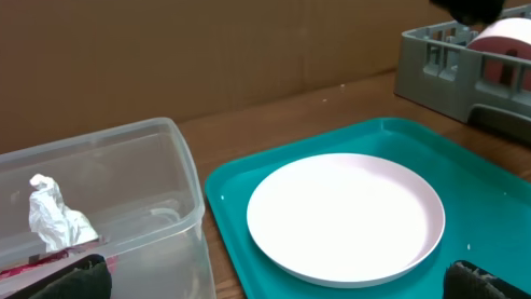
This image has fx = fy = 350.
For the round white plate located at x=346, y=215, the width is 18.1cm.
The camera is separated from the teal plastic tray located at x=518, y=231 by 31.7cm.
